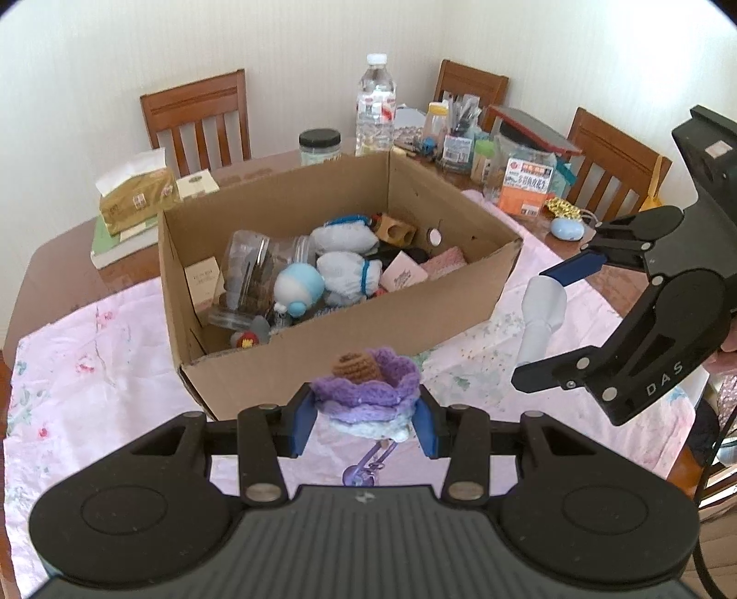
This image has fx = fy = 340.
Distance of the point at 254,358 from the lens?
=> The distance between the camera and the point at 254,358 comes out to 20.0 centimetres.
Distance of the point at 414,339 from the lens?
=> The distance between the camera and the point at 414,339 comes out to 28.9 centimetres.
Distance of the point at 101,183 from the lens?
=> The distance between the camera and the point at 101,183 comes out to 39.1 centimetres.
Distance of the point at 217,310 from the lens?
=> The distance between the camera and the point at 217,310 comes out to 28.9 centimetres.
